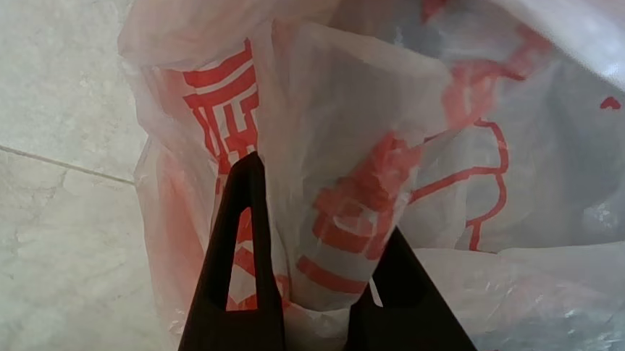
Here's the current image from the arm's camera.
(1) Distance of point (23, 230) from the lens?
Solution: Around 34.0 cm.
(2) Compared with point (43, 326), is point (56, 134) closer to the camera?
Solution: Yes.
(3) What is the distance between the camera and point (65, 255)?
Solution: Around 35.8 cm.
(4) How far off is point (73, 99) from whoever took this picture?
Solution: Around 30.6 cm.
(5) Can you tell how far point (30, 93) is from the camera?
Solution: Around 29.7 cm.
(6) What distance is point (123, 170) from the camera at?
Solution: Around 33.9 cm.
